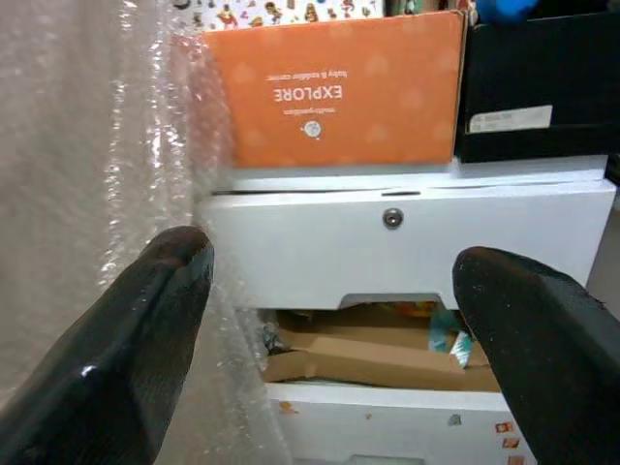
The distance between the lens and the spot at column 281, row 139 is 37.6 cm.
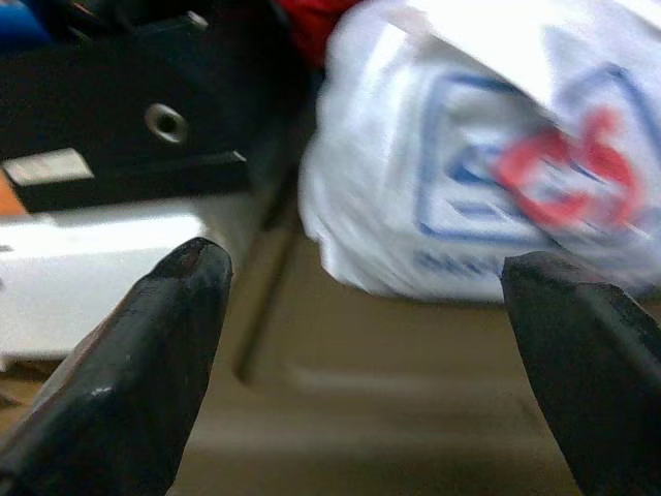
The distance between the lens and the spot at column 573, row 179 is 20.5 cm.
